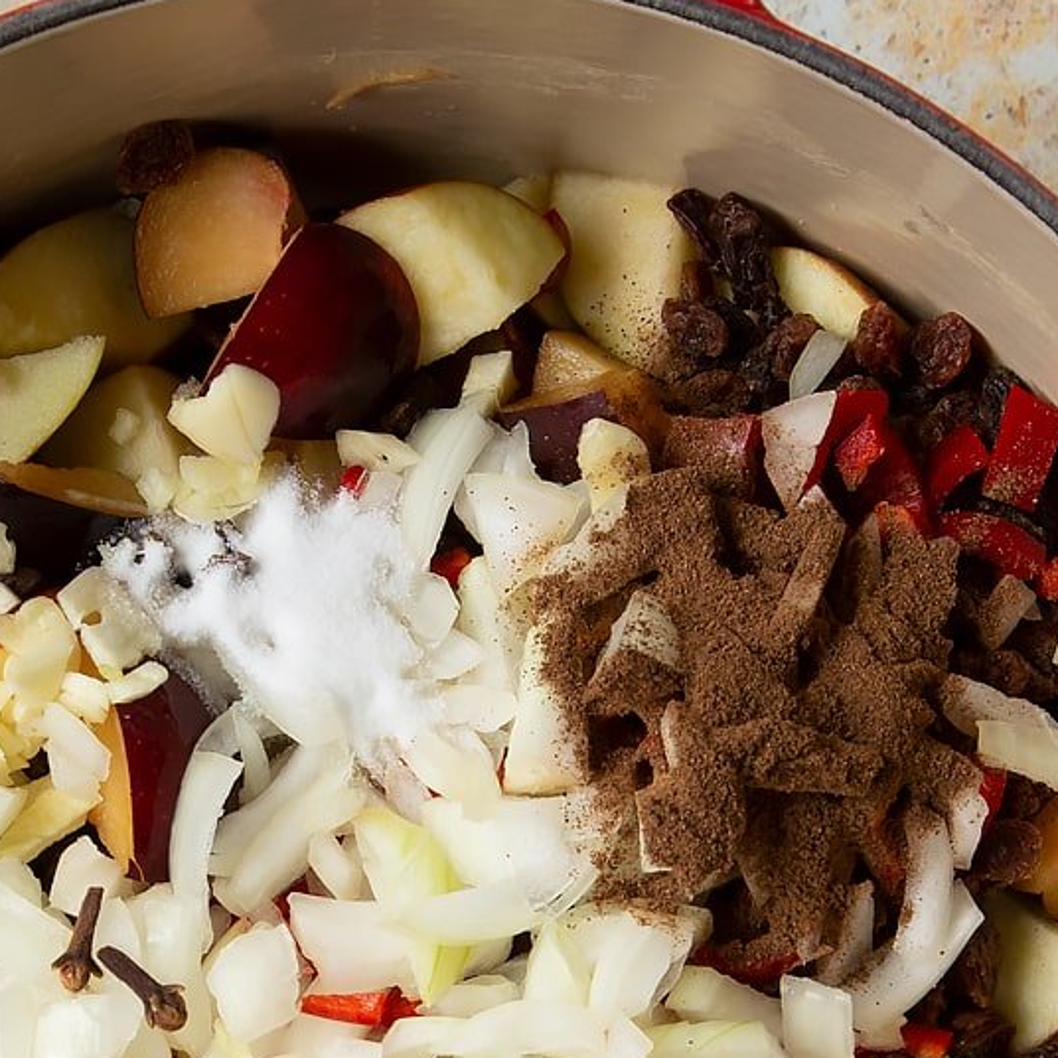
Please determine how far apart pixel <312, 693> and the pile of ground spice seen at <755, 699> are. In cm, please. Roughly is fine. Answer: About 6 cm.
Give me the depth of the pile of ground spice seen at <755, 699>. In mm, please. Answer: It's about 503 mm away.
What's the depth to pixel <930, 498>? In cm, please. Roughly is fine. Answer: I'd estimate 53 cm.
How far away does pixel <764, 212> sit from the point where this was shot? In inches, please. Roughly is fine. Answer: 21 in, roughly.
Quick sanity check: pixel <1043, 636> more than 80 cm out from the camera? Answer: No
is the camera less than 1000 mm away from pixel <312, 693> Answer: Yes
